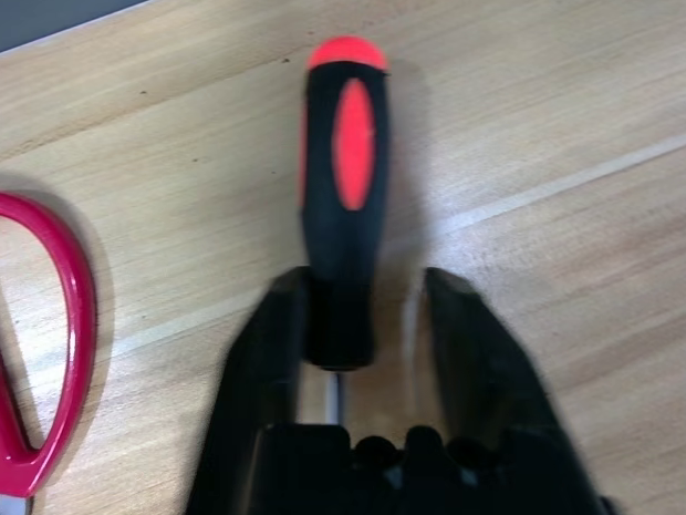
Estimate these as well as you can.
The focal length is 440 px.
(1) the screwdriver seen at <345, 204> further than 7 centimetres from cam
Write 1 for yes and 0 for no.
Solution: 1
(2) How much distance separates the camera from point <553, 243>? Write numbers in words.
Solution: twelve centimetres
(3) How far away from the viewer does point <397, 107> sit? Write numbers in words.
Solution: thirteen centimetres
(4) Find which of point <341, 325> and point <52, 178> lies farther from the camera.
Solution: point <52, 178>
